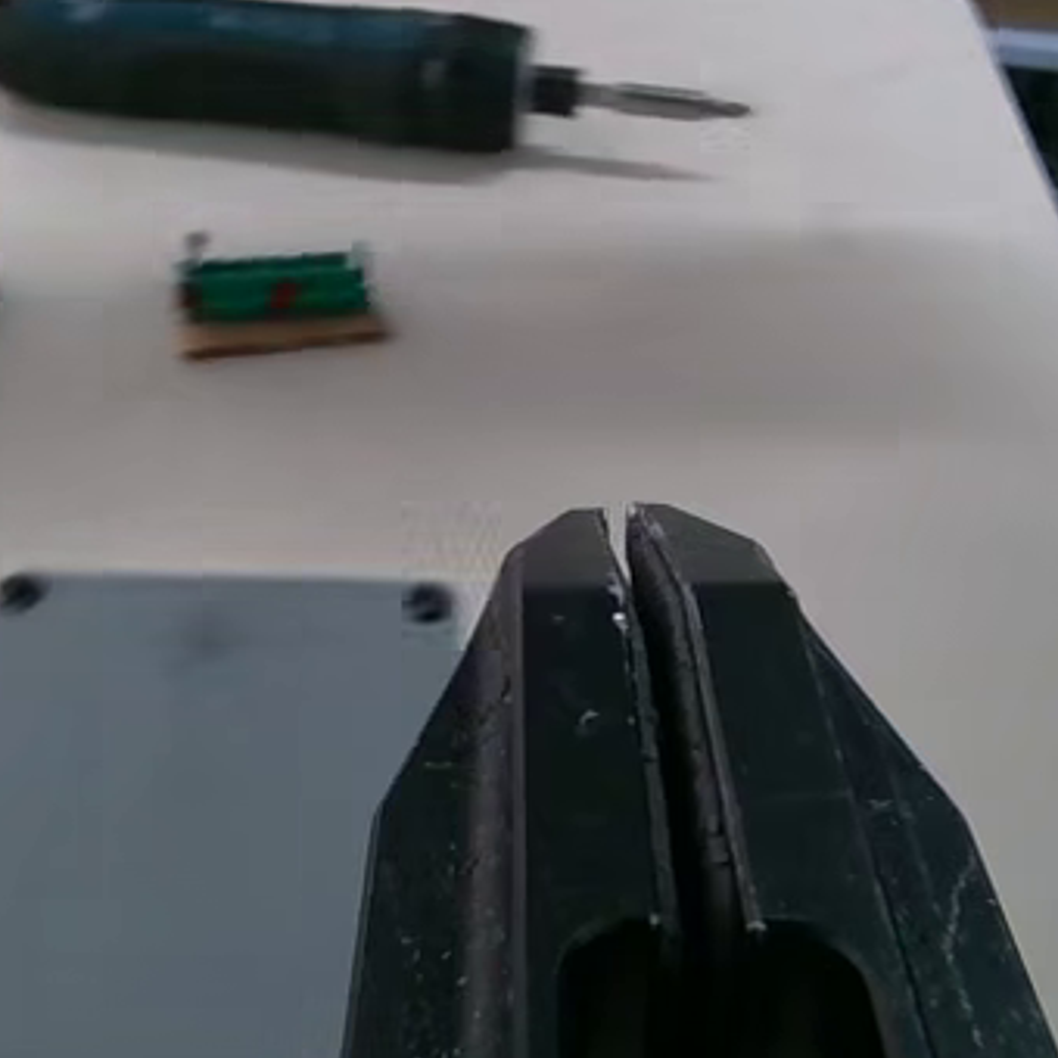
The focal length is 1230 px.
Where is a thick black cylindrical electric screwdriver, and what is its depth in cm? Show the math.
Pixel: (427, 79)
Edge pixels: (353, 134), (366, 7)
Size in pixels = √((366 − 353)² + (134 − 7)²) = 128 px
Physical size ≈ 3.7 cm
Depth = focal length × physical size ÷ size in pixels = 1230 × 3.7 ÷ 128 = 35.6 cm
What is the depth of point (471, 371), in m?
0.30
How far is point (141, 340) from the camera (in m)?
0.30
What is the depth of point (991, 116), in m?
0.42
